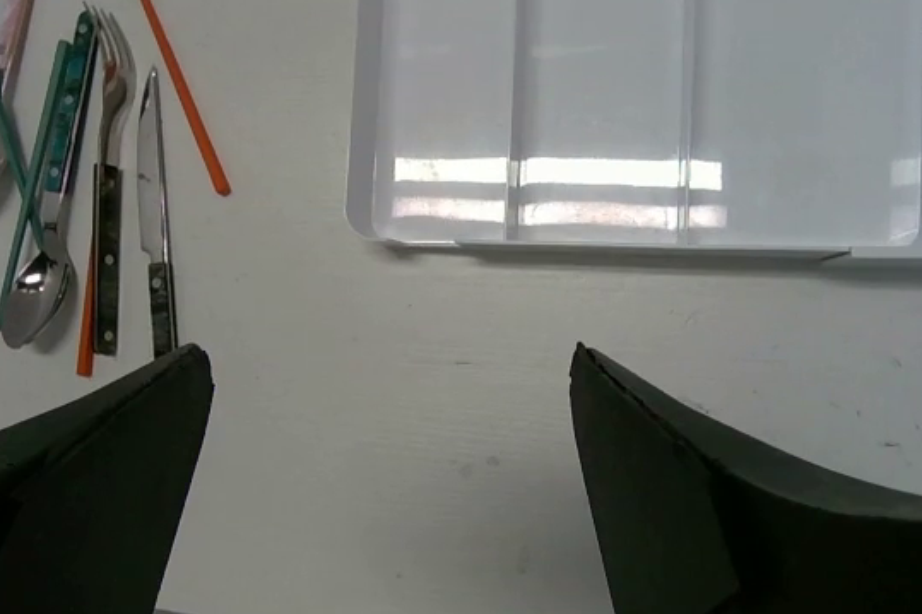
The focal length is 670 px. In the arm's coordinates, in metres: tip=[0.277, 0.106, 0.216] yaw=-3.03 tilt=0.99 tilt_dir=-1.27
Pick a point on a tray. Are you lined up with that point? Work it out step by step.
Tray: at (606, 21)
Going straight down, the gripper lands at: (516, 350)
Gap right in the image ≈ 0.049 m
Gap up in the image ≈ 0.165 m
Image right, in the arm's axes = (cos(yaw), sin(yaw)) = (cos(-3.03), sin(-3.03)) = (-0.994, -0.111)
Image up, in the arm's axes = (-sin(yaw), cos(yaw)) = (0.111, -0.994)
Move = gap right × image right + gap up × image up = 0.049 × (-0.994, -0.111) + 0.165 × (0.111, -0.994) = (-0.030, -0.169) m
Goal = tip + move = (0.277, 0.106) + (-0.030, -0.169) = (0.247, -0.063) m
Length of the move = √((-0.030)² + (-0.169)²) = 0.172 m
Lined up (within 0.02 m)? 0.172 ≥ 0.02, so no
